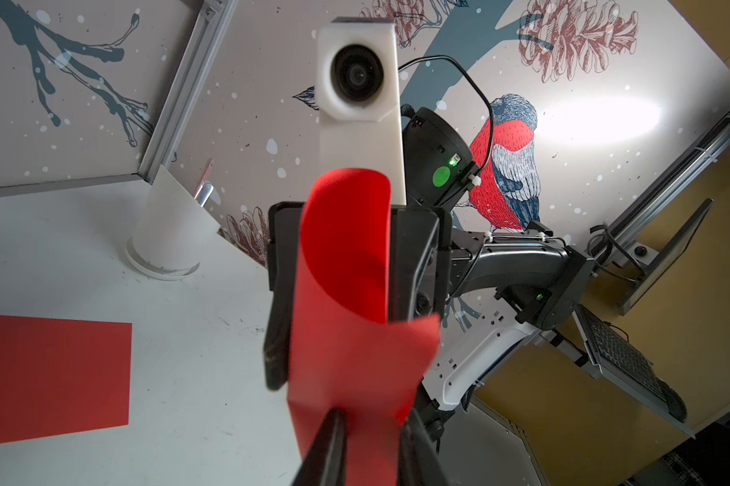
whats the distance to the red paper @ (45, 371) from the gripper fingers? 17.4 inches
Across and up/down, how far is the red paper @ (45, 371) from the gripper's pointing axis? left by 14.6 inches, then down by 6.7 inches
